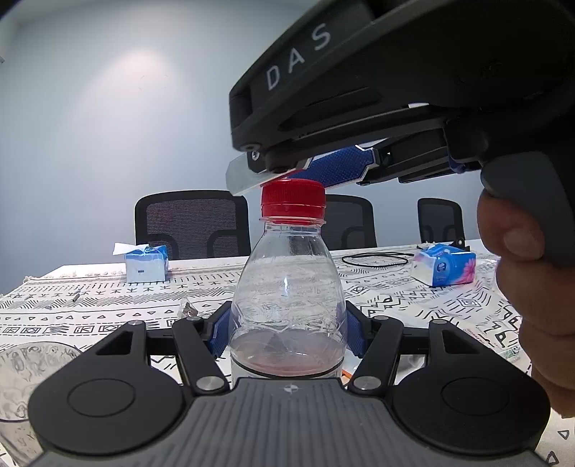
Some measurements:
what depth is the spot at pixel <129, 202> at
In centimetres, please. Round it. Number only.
142
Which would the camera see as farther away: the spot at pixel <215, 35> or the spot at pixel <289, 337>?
spot at pixel <215, 35>
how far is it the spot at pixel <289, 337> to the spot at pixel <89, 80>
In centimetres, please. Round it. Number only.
210
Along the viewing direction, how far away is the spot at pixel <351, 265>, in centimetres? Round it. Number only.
78
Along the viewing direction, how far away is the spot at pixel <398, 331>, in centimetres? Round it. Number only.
9
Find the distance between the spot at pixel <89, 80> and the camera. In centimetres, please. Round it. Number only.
118
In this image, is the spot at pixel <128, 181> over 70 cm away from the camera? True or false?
true
